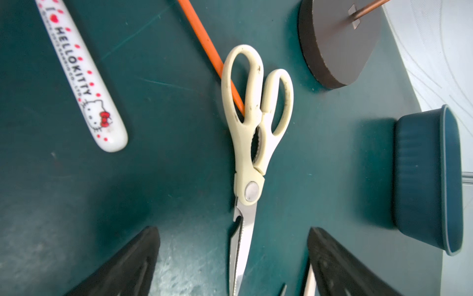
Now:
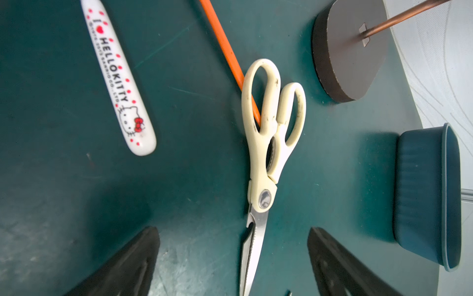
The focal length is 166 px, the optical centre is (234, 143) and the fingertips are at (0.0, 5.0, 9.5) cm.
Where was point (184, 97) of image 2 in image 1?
[158, 88]
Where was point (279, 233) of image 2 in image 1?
[271, 226]
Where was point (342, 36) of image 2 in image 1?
[331, 20]
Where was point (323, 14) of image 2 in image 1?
out of view
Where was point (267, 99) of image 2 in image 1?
[250, 87]
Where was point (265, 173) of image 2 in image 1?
[251, 165]
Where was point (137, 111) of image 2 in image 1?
[102, 105]
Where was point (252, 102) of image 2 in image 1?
[233, 91]
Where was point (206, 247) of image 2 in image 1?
[191, 243]
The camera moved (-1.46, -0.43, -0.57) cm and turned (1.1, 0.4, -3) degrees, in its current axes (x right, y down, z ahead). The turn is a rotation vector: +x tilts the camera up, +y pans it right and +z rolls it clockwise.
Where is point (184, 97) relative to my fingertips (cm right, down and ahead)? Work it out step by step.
In image 1: (158, 88)
Lens distortion: small
With the camera's turn undone = (158, 88) rotated by (-1.1, -0.4, 3) degrees = (160, 87)
Shift in x = 160 − 184 = -24 px
Pixels from centre = 160 − 234 = -74 px
Depth = (focal length × move right − pixels from centre × move ahead) ÷ shift = (166 × (-1.46) − (-74) × (-0.57)) ÷ (-24) = (-242.36 − 42.18) ÷ (-24) = -284.54 ÷ (-24) = 11.9 cm
Right of the camera ≈ -3.5 cm
Down from the camera ≈ -3.1 cm
From the fingertips = (right, down, depth) − fingertips = (-3.5, -3.1, 11.9) − (0.0, 5.0, 9.5) = (-3.5, -8.1, 2.4) cm
Is that point where the fingertips would close? no
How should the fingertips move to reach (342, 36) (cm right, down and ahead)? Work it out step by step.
In image 1: (331, 20)
Lens distortion: small
With the camera's turn undone = (331, 20) rotated by (-1.1, -0.4, 3) degrees = (334, 30)
Shift in x = 334 − 342 = -8 px, too small to triangulate
Depth ≈ 19.9 cm
Right of the camera ≈ 13.0 cm
Down from the camera ≈ -12.0 cm
From the fingertips = (right, down, depth) − fingertips = (13.0, -12.0, 19.9) − (0.0, 5.0, 9.5) = (13.0, -17.0, 10.4) cm
Is that point where the fingertips would close? no
